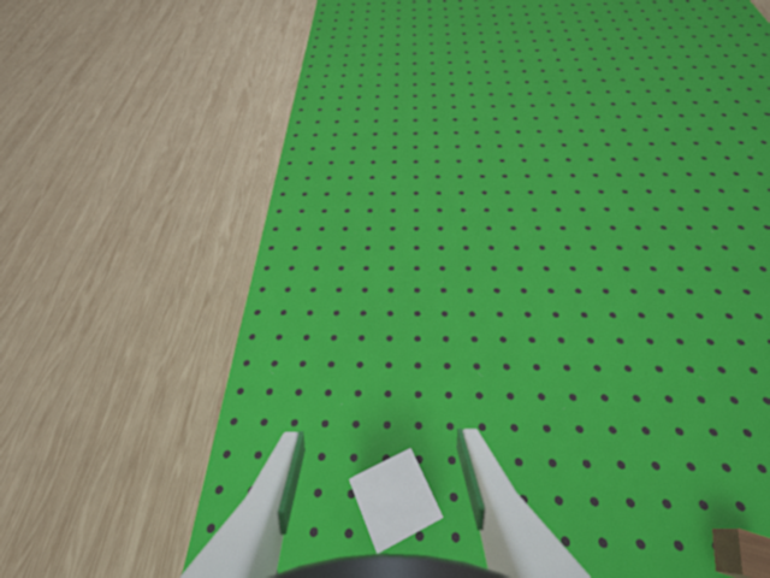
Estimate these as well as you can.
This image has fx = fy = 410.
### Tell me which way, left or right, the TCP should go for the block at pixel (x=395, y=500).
Right.

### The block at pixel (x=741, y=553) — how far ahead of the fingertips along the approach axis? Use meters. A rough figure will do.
0.08 meters.

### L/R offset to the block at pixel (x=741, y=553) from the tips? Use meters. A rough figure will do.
Right 0.24 meters.

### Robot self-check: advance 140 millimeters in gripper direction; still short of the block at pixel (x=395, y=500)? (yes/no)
No.

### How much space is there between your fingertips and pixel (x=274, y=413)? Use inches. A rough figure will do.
10 inches.

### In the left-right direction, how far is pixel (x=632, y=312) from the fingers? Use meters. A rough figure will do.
Right 0.24 meters.

